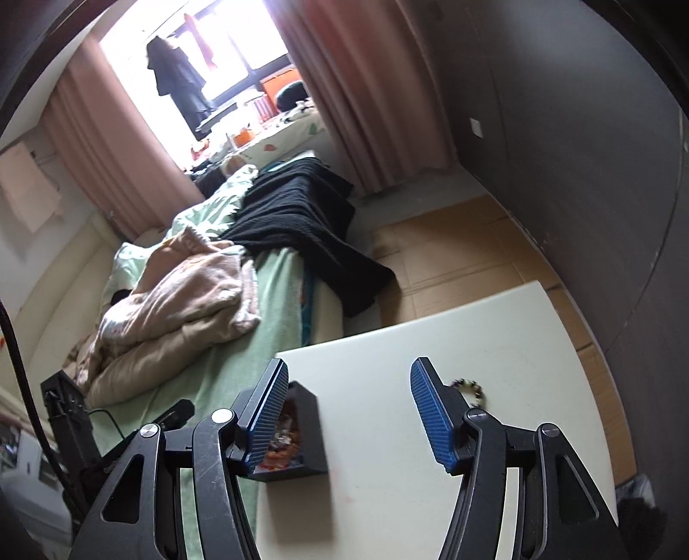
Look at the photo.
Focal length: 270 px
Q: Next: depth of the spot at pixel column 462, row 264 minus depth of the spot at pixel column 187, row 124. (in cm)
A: -50.0 cm.
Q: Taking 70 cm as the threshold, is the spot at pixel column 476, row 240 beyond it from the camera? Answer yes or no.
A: Yes.
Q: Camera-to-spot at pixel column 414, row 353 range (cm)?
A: 34.0 cm.
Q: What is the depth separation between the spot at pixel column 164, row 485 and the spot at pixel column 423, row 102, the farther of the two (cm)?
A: 105.6 cm.
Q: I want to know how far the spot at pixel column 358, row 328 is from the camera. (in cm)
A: 98.4 cm.
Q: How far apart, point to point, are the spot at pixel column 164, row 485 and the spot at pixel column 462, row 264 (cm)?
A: 106.3 cm.
